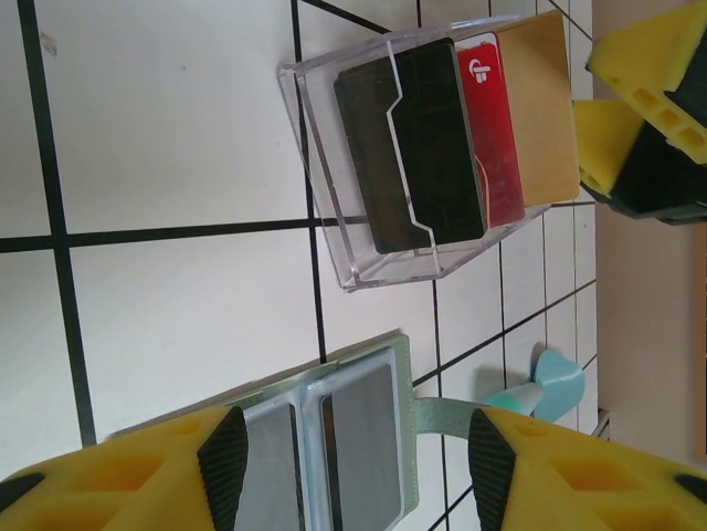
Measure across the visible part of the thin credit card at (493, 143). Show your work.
True size ≈ 8.8 cm
Edges: (476, 37), (507, 222)
Size in the image = sqrt((507 - 476)^2 + (222 - 37)^2) = 188 px
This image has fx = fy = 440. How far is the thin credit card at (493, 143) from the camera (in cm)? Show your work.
Depth = focal length * true size / size in the image = 440 * 8.8 / 188 = 20.6 cm
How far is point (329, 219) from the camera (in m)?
0.21
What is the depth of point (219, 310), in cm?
16.5
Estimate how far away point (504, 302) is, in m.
0.36
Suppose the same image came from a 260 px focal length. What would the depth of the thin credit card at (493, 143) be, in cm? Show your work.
Depth = focal length * true size / size in the image = 260 * 8.8 / 188 = 12.2 cm
